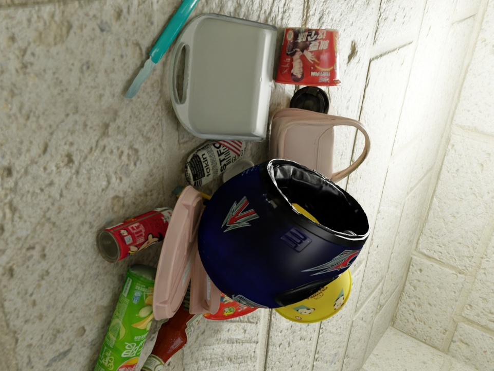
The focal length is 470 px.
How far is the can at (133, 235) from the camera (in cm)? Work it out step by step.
Opposite edges: (96, 244), (171, 215)
Actual size: about 13.0 cm
Size in pixels = sqrt((171 - 96)^2 + (244 - 215)^2) = 80 px
Depth = focal length * actual size / size in pixels = 470 * 13.0 / 80 = 76.4 cm
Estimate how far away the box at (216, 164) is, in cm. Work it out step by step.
Opposite edges: (188, 183), (243, 141)
Actual size: about 12.8 cm
Size in pixels = sqrt((243 - 188)^2 + (183 - 141)^2) = 69 px
Depth = focal length * actual size / size in pixels = 470 * 12.8 / 69 = 87.2 cm
